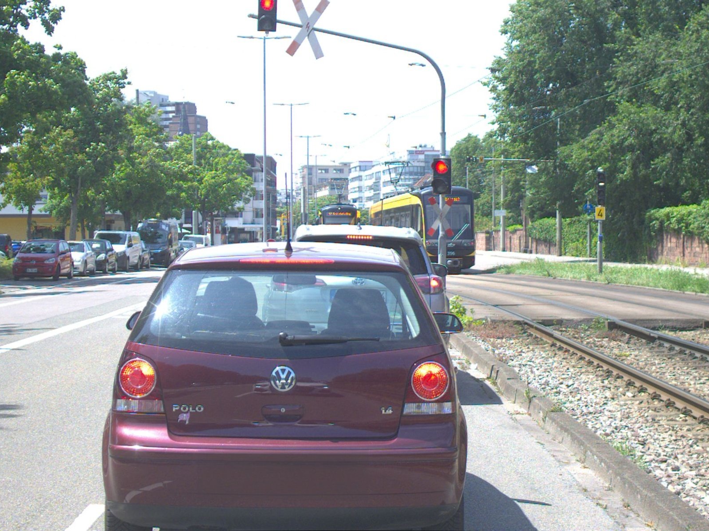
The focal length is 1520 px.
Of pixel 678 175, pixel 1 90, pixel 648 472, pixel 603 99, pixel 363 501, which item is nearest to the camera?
pixel 363 501

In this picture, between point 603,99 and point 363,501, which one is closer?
point 363,501

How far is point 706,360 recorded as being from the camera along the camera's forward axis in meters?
19.2

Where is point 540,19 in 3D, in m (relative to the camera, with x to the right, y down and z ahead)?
(9.29, -12.21, 75.81)

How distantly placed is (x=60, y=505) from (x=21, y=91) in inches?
1682

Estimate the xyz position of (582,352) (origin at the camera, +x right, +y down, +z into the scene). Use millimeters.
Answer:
(2998, 1143, 20017)

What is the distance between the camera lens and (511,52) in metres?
76.6

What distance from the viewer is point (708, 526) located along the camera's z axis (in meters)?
7.63

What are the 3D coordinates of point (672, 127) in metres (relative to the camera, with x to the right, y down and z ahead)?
(14.50, -6.24, 69.26)

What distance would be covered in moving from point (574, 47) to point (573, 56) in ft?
2.14

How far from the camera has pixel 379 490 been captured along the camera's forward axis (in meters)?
6.30

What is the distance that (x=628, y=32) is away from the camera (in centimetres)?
7173

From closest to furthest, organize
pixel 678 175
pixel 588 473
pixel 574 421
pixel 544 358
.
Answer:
pixel 588 473, pixel 574 421, pixel 544 358, pixel 678 175

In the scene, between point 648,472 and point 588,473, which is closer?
point 648,472

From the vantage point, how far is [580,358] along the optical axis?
1926 cm

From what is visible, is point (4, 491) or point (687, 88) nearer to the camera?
point (4, 491)

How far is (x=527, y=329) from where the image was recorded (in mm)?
23894

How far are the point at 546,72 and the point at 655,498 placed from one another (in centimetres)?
6877

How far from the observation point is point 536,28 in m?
72.7

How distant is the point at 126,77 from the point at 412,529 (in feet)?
227

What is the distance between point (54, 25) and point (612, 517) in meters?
47.0

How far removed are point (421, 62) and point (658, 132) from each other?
3353cm

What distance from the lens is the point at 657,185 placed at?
69844 millimetres
